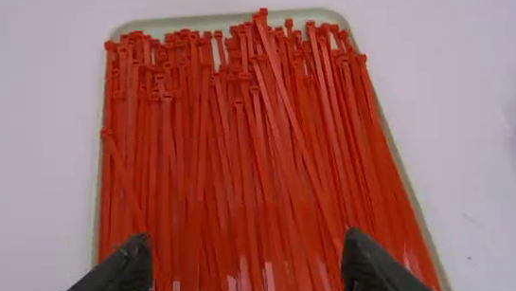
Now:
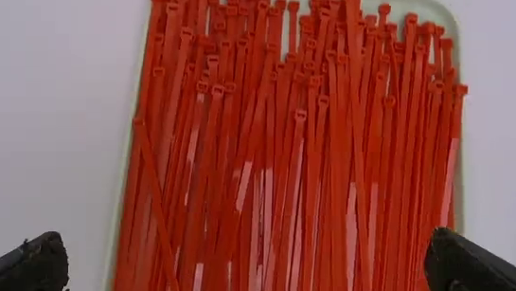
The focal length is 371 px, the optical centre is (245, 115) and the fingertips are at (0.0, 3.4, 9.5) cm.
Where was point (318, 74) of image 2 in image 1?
[246, 72]
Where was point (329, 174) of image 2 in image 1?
[272, 135]
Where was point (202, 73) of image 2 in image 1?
[153, 89]
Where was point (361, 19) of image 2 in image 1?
[270, 30]
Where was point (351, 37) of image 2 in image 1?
[266, 43]
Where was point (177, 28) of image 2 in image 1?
[128, 63]
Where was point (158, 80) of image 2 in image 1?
[118, 99]
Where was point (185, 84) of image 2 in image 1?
[140, 98]
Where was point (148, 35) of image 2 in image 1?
[106, 73]
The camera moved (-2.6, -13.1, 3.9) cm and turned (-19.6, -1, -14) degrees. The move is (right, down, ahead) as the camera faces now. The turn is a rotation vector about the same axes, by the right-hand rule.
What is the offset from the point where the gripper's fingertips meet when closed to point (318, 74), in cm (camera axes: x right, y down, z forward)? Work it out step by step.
Same point in image 1: (246, 72)
Lens distortion: small
Without the rotation = (246, 72) rotated by (19.6, 1, 14) degrees = (281, -64)
Disparity in y = -64 − 74 = -138 px
Pixels from centre = -64 − 115 = -179 px
Depth = (focal length × move down − pixels from centre × move ahead) ÷ disparity = (371 × (-13.1) − (-179) × 3.9) ÷ (-138) = (-4860.1 − (-698.1)) ÷ (-138) = -4162 ÷ (-138) = 30.2 cm
Right of the camera = (x − centre x) × depth ÷ focal length = (318 − 245) × 30.2 ÷ 371 = 5.9 cm
Down from the camera = (y − centre y) × depth ÷ focal length = (74 − 115) × 30.2 ÷ 371 = -3.3 cm
From the fingertips = (right, down, depth) − fingertips = (5.9, -3.3, 30.2) − (0.0, 3.4, 9.5) = (5.9, -6.7, 20.7) cm
Between the fingers? no
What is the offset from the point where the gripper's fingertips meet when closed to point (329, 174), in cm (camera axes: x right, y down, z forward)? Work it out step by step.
Same point in image 1: (272, 135)
Lens distortion: small
Without the rotation = (272, 135) rotated by (19.6, 1, 14) degrees = (290, 13)
Disparity in y = 13 − 174 = -161 px
Pixels from centre = 13 − 115 = -102 px
Depth = (focal length × move down − pixels from centre × move ahead) ÷ disparity = (371 × (-13.1) − (-102) × 3.9) ÷ (-161) = (-4860.1 − (-397.8)) ÷ (-161) = -4462.3 ÷ (-161) = 27.7 cm
Right of the camera = (x − centre x) × depth ÷ focal length = (329 − 245) × 27.7 ÷ 371 = 6.3 cm
Down from the camera = (y − centre y) × depth ÷ focal length = (174 − 115) × 27.7 ÷ 371 = 4.4 cm
From the fingertips = (right, down, depth) − fingertips = (6.3, 4.4, 27.7) − (0.0, 3.4, 9.5) = (6.3, 1.0, 18.2) cm
Between the fingers? no
